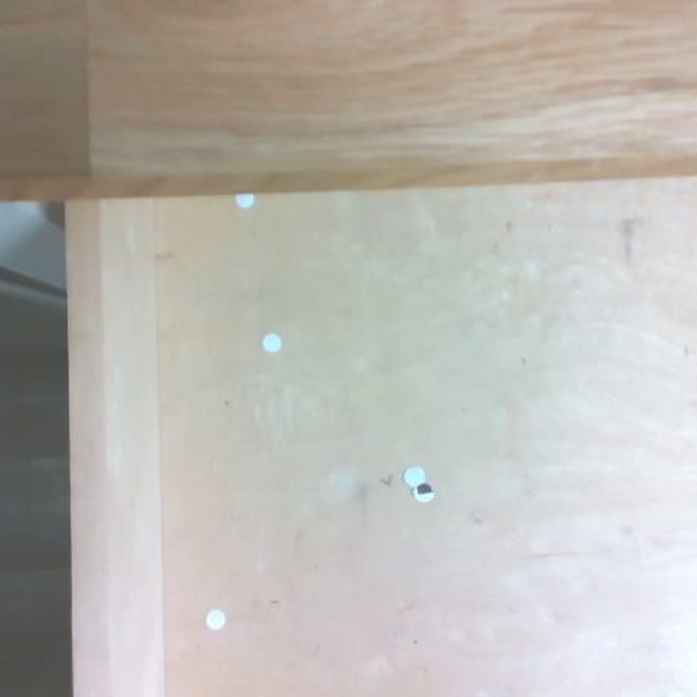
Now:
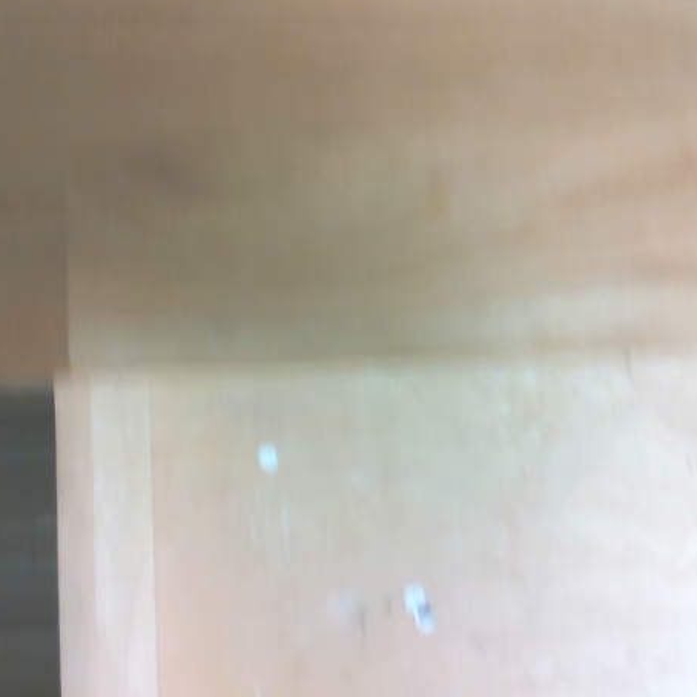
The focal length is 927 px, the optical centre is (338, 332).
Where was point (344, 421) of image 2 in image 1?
[347, 304]
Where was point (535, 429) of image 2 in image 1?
[534, 313]
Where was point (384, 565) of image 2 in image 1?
[385, 445]
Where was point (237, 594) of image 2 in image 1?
[241, 471]
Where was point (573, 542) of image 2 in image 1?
[570, 424]
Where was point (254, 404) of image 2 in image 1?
[258, 286]
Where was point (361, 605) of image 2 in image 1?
[363, 483]
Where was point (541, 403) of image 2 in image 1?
[541, 288]
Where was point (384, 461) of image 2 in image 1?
[386, 343]
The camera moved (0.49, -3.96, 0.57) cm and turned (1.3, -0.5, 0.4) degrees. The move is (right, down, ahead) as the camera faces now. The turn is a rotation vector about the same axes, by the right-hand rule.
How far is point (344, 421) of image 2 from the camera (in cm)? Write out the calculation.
Match in image 1: (347, 304)
Lens distortion: small
With the camera's turn undone = (347, 304) rotated by (-1.3, 0.5, -0.4) degrees = (355, 325)
Disparity in y = 325 - 421 = -96 px
Pixels from centre = 325 - 332 = -7 px
Depth = (focal length * move down - pixels from centre * move ahead) / disparity = (927 * (-3.96) - (-7) * 0.57) / (-96) = (-3670.92 - (-3.99)) / (-96) = -3666.93 / (-96) = 38.2 cm
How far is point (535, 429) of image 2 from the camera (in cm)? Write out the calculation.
Match in image 1: (534, 313)
Lens distortion: small
With the camera's turn undone = (534, 313) rotated by (-1.3, 0.5, -0.4) degrees = (542, 333)
Disparity in y = 333 - 429 = -96 px
Pixels from centre = 333 - 332 = 1 px
Depth = (focal length * move down - pixels from centre * move ahead) / disparity = (927 * (-3.96) - 1 * 0.57) / (-96) = (-3670.92 - 0.57) / (-96) = -3671.49 / (-96) = 38.2 cm
